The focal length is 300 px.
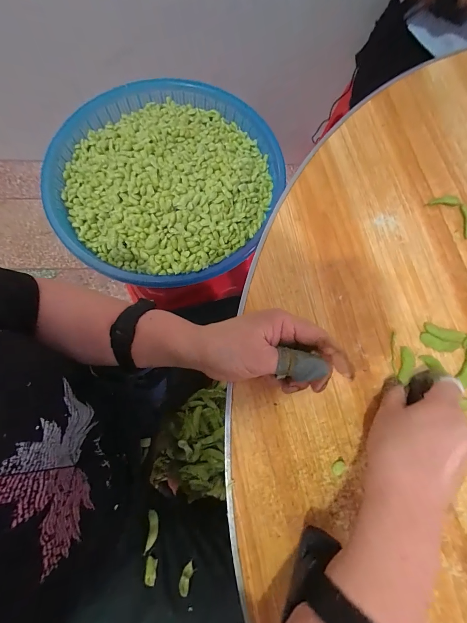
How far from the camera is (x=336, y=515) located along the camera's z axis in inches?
10.99

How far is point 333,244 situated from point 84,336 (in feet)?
0.975

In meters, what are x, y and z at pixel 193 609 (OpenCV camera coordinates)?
(-0.054, 0.405, 0.402)

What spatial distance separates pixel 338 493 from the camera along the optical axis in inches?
11.17

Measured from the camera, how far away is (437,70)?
0.425m

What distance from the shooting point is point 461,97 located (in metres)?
0.415

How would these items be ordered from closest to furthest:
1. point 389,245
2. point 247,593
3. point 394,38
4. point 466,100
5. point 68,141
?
point 247,593
point 389,245
point 466,100
point 68,141
point 394,38

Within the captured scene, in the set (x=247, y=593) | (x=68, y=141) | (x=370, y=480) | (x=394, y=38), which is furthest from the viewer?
(x=394, y=38)

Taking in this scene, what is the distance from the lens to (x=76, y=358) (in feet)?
1.036

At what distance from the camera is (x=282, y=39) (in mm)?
740

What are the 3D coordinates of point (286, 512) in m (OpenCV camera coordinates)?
(0.050, 0.190, 0.278)

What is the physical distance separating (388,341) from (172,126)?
1.541 feet

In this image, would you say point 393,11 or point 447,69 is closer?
point 447,69

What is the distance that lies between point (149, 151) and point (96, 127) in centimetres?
17.7

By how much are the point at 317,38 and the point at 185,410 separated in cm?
93.6

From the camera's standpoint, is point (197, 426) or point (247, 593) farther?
point (197, 426)

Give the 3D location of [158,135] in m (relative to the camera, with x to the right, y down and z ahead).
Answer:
(-0.122, -0.286, 0.478)

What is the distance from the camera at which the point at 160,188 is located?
457mm

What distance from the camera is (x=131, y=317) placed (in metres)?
0.294

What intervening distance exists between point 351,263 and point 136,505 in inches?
17.91

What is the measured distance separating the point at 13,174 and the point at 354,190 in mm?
1254

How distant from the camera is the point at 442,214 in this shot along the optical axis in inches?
14.33

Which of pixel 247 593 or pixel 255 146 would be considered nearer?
pixel 247 593
